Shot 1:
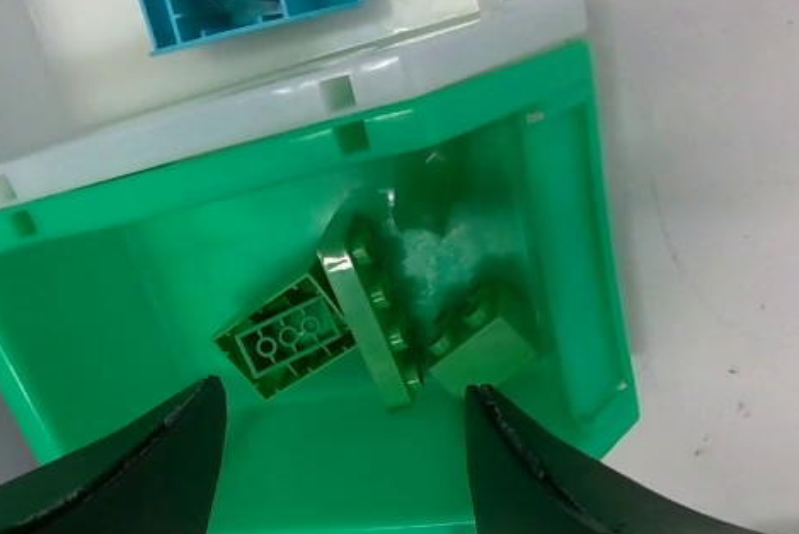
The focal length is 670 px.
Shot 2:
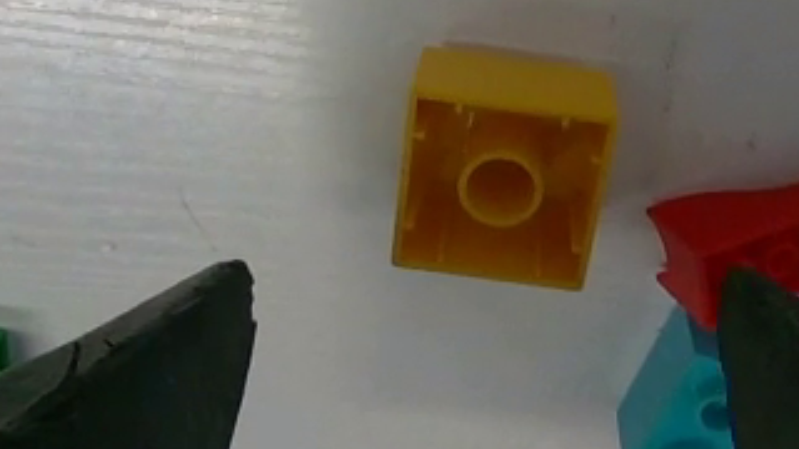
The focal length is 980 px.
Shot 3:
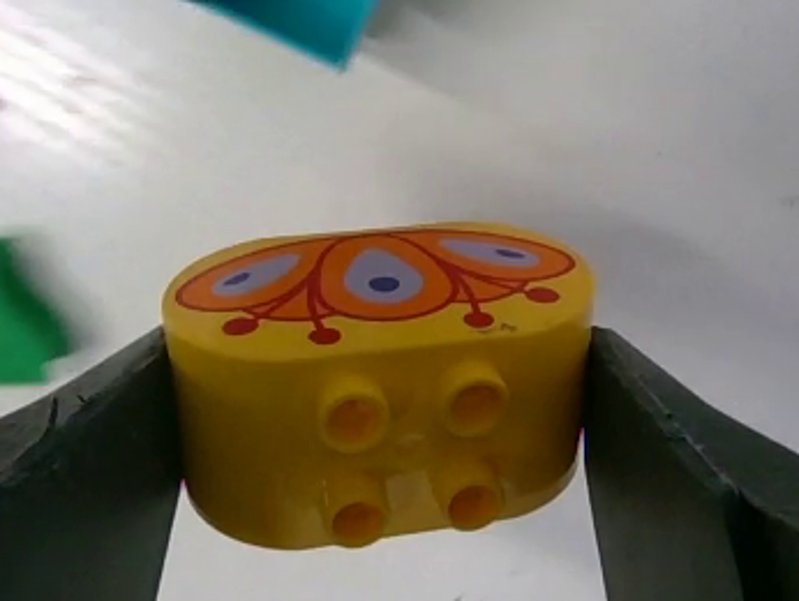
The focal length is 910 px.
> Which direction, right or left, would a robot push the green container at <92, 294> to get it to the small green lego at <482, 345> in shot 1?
right
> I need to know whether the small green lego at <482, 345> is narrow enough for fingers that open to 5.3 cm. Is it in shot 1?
Yes.
